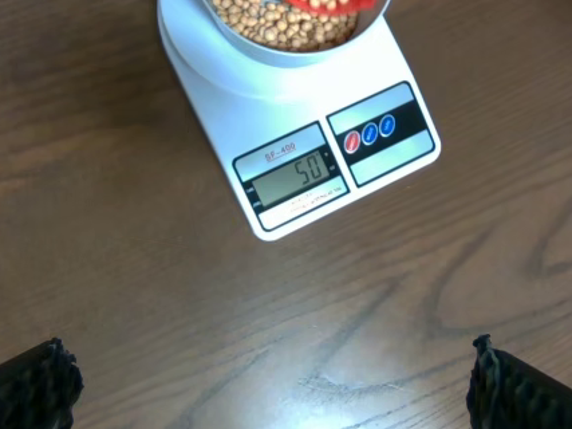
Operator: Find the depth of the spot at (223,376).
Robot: 304 millimetres
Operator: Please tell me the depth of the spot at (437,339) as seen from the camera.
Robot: 326 millimetres
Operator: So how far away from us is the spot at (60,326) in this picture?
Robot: 293 millimetres
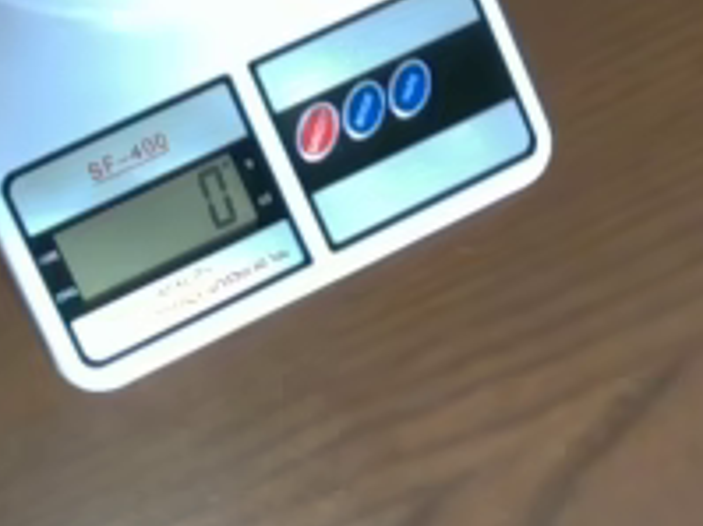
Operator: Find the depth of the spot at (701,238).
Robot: 367 millimetres
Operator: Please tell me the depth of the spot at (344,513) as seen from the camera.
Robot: 322 millimetres
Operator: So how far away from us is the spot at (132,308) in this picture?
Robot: 296 millimetres
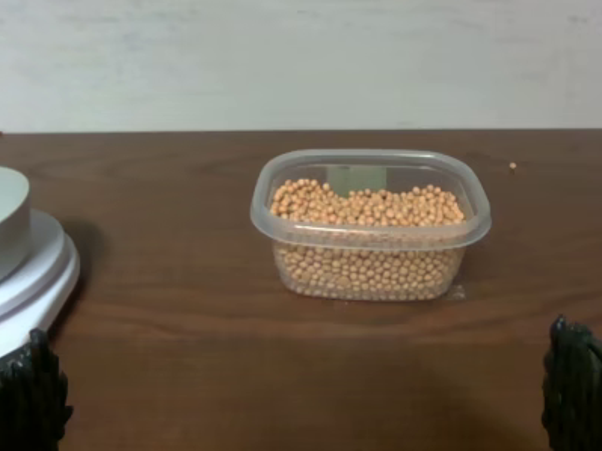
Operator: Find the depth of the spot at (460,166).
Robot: 375 millimetres
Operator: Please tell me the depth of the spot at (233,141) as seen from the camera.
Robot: 596 millimetres
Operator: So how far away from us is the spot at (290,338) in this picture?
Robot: 330 millimetres
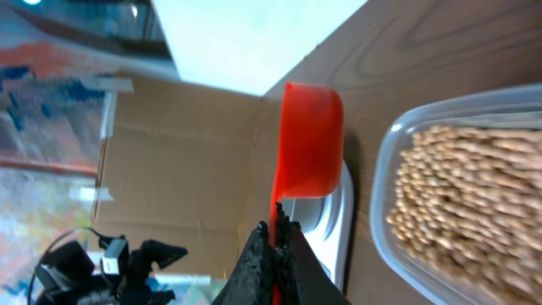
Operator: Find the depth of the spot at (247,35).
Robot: 623 millimetres
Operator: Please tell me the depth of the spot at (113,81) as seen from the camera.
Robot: 1110 millimetres
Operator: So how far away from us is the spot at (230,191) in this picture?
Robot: 1199 millimetres
